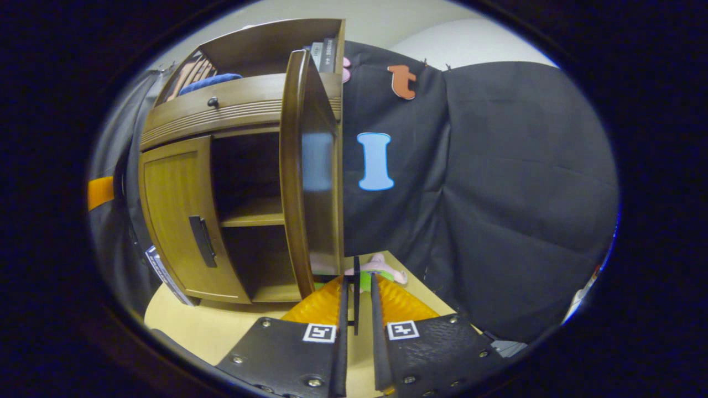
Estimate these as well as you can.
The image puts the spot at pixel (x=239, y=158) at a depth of 54 centimeters.
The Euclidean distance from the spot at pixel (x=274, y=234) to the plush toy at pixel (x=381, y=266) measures 48 centimeters.
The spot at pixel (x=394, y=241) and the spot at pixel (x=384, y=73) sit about 112 centimeters from each other.
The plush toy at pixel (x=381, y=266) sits 66 centimeters from the camera.
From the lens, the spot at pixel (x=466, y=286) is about 77 centimeters away.
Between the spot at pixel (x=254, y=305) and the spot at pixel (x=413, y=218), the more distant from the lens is the spot at pixel (x=413, y=218).
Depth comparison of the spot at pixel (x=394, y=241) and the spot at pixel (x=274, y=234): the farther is the spot at pixel (x=394, y=241).
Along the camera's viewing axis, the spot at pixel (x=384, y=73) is 73 centimeters out.
